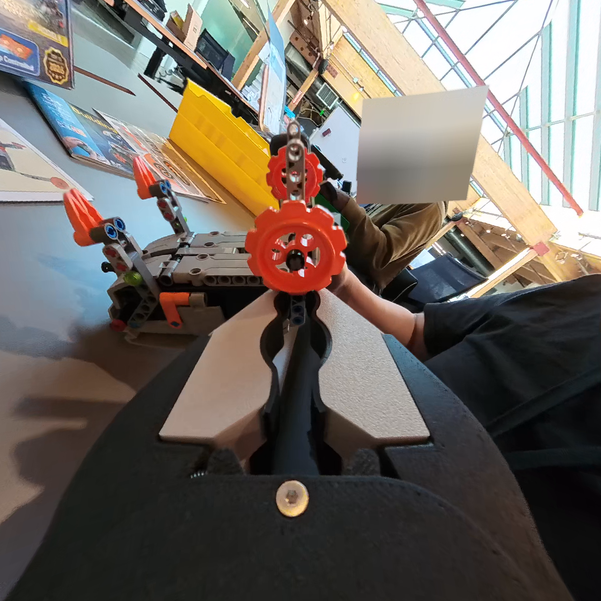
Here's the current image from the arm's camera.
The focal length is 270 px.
1. How much distance separates the camera from pixel (x=7, y=510)? Report lengths in millimeters. Answer in JSON.
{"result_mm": 99}
2. what is distance between pixel (x=107, y=18) and pixel (x=209, y=356)
Report lengths in millimeters. Answer in JSON.
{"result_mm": 6429}
3. I'd like the distance from the camera to pixel (x=209, y=356). Report lengths in millimeters. Answer in JSON.
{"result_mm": 87}
4. What distance separates pixel (x=107, y=18) from the camera? Report lengths in millimeters. Answer in JSON.
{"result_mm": 4139}
